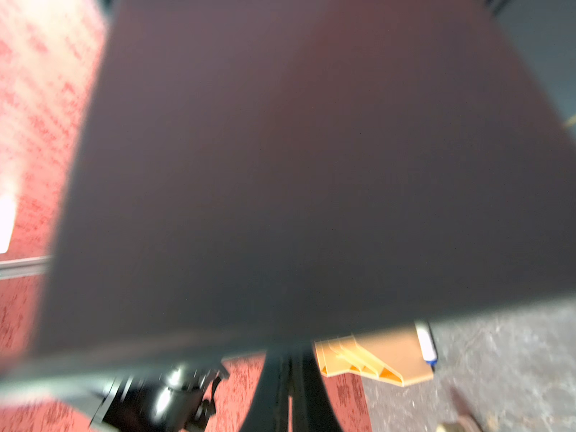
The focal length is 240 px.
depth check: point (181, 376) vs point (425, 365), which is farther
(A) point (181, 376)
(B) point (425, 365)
(B)
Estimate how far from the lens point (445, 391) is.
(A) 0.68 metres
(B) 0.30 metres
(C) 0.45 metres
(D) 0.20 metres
(B)
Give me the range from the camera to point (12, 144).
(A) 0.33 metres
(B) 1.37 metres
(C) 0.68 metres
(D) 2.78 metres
(A)
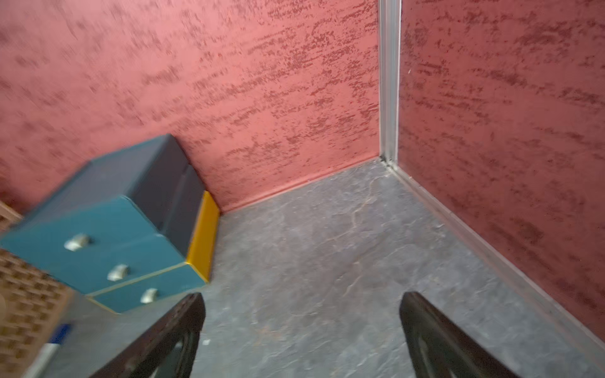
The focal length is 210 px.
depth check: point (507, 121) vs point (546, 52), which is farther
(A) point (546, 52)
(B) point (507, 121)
(B)
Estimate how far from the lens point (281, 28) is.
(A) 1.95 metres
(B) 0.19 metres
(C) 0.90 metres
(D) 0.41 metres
(D)
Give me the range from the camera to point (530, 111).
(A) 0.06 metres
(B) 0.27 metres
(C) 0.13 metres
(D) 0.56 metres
(B)
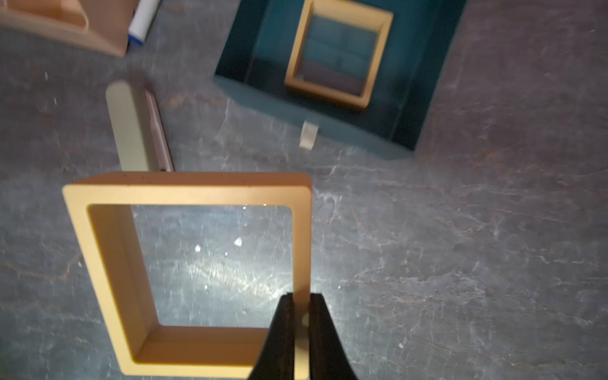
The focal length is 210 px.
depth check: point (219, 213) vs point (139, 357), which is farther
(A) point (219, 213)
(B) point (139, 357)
(A)
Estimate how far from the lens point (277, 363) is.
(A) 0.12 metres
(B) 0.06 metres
(B)
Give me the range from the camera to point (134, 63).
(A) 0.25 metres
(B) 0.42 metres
(A)
